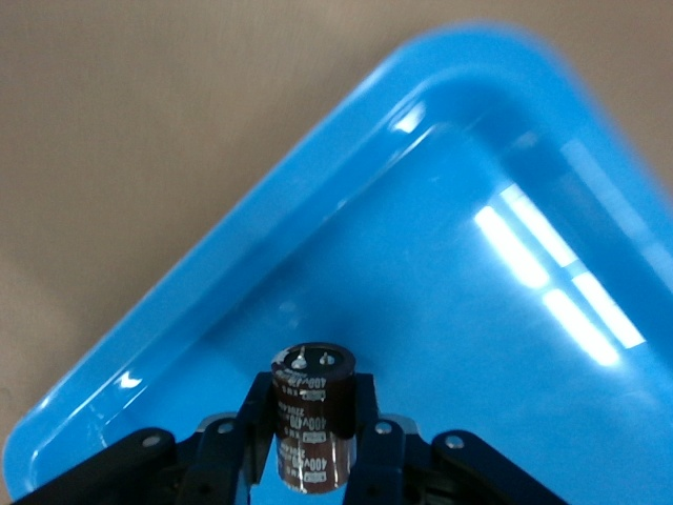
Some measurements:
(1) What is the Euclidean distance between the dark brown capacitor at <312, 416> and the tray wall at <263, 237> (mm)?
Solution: Looks like 60mm.
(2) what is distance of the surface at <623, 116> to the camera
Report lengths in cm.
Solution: 14.3cm or so.
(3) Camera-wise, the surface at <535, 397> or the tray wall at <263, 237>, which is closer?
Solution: The tray wall at <263, 237> is closest.
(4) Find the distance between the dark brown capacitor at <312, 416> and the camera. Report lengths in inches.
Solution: 5.2in, roughly.
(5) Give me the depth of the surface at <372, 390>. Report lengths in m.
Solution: The surface at <372, 390> sits about 0.145m away.
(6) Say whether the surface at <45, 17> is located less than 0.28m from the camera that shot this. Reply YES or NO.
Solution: YES.
